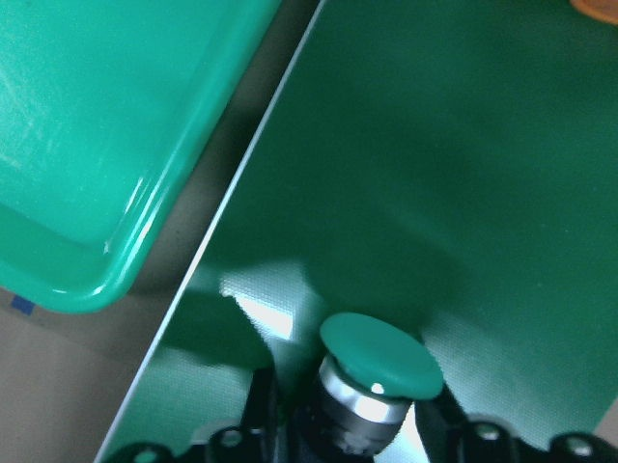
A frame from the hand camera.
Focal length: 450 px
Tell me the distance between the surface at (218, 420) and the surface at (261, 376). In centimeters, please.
The actual distance between the surface at (218, 420) and the surface at (261, 376) is close to 2.2 centimeters.

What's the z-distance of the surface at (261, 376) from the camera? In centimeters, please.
The estimated depth of the surface at (261, 376) from the camera is 14.6 centimeters.

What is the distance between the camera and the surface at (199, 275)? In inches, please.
Relative to the camera, the surface at (199, 275) sits at a depth of 5.6 inches.

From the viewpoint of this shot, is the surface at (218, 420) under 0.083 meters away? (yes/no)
No

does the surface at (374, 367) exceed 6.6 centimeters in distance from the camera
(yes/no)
Yes

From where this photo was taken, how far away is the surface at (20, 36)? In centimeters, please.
The camera sees the surface at (20, 36) at a depth of 18.3 centimeters.

